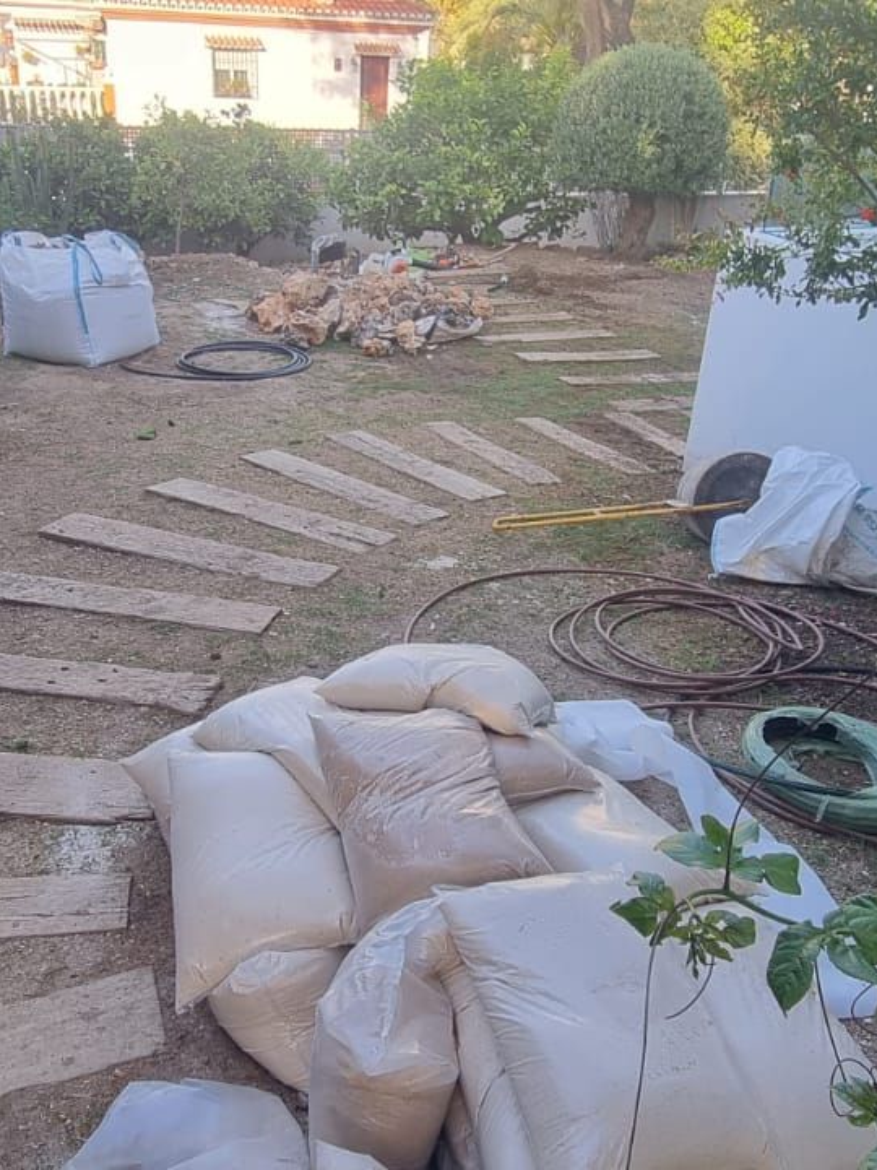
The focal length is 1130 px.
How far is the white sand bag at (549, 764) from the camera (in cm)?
238.1
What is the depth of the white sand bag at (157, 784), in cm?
294.3
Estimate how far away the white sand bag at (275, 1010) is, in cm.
215.2
